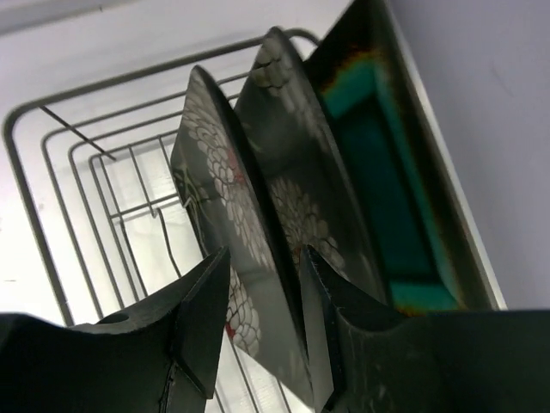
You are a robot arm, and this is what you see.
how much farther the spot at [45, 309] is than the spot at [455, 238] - 6 in
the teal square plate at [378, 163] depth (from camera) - 8 in
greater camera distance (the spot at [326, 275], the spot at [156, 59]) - The spot at [156, 59]
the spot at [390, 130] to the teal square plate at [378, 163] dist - 1 in
